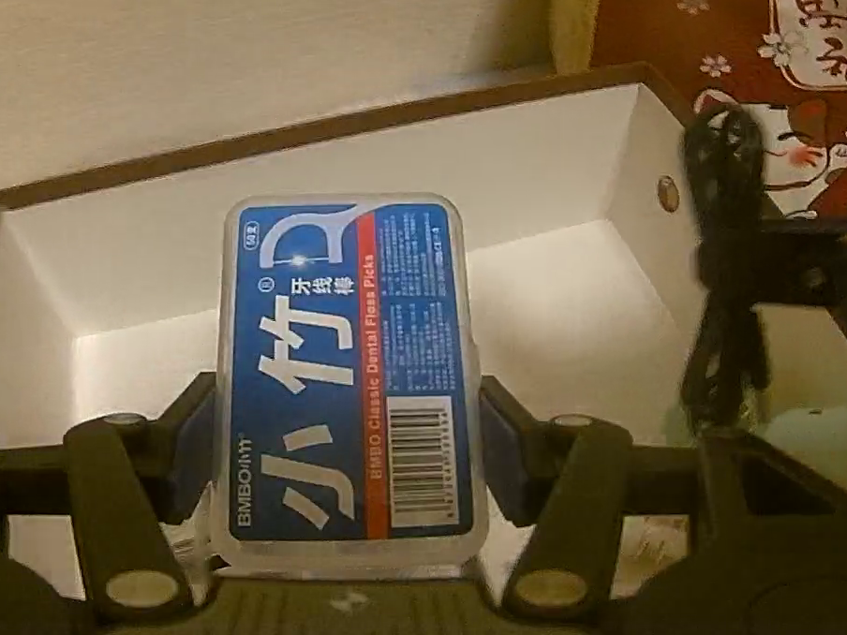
Input: 3 inches of clearance, enough for the blue label?
Output: yes
Input: How far back from the lens is the blue label? (Unit: inches)
Output: 5.1
